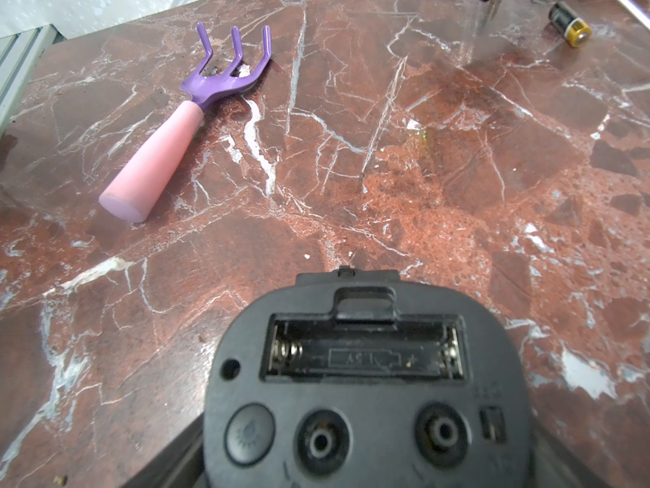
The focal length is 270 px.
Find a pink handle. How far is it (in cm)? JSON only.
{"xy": [129, 197], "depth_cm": 17.3}
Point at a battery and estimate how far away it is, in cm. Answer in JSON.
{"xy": [570, 26], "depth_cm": 23.2}
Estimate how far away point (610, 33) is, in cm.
23.6
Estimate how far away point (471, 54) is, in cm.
24.4
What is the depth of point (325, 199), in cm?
18.1
